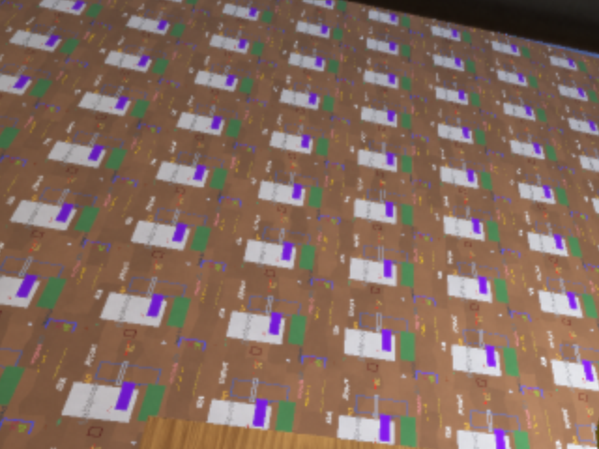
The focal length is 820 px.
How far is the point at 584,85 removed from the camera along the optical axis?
2.566m

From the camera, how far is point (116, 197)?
1751 millimetres

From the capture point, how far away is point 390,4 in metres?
0.497

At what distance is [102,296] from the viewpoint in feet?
5.035

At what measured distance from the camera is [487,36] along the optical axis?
270.7cm

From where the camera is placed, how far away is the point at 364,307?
63.06 inches
